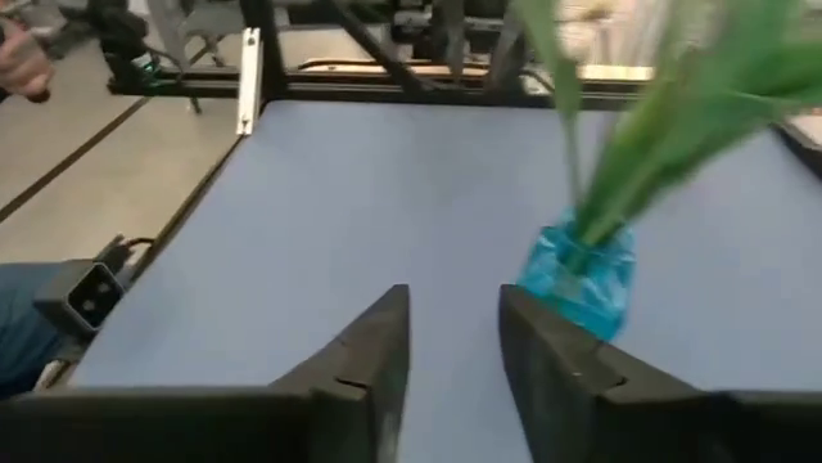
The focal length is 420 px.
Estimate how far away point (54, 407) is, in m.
0.034
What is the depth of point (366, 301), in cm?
36.3
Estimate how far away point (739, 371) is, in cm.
31.2
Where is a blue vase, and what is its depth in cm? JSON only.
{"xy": [586, 295], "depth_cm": 24.9}
